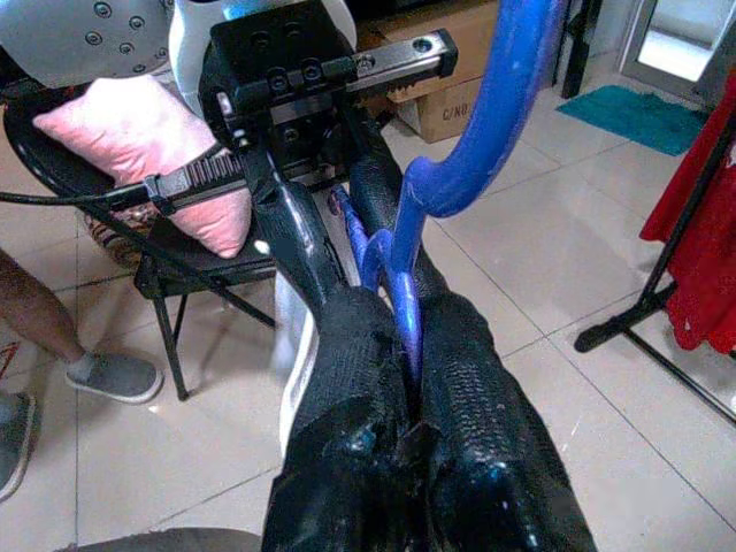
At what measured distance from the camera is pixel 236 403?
1058 mm

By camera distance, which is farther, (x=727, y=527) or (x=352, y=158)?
(x=727, y=527)

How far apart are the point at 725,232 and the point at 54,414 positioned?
142.0cm

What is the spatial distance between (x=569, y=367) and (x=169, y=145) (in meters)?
0.923

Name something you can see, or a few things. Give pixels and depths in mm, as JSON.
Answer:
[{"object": "cushioned chair", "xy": [151, 139], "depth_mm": 795}]

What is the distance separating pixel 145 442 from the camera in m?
1.016

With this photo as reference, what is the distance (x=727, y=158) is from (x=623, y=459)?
58.0 cm

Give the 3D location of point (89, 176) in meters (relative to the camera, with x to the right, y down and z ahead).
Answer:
(-0.474, -0.165, 0.789)

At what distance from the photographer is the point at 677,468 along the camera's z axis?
86.8 centimetres

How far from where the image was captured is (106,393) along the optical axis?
107.4 cm

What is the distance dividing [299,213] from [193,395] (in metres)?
1.074

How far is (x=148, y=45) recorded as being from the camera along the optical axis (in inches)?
7.45

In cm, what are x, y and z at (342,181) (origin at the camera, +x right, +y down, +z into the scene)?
(-0.8, -3.1, 15.9)

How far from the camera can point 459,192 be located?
2.41 inches

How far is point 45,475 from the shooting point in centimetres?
98.9

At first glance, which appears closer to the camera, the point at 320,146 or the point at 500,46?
the point at 500,46

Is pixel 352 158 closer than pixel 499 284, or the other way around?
pixel 352 158

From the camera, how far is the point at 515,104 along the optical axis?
0.174ft
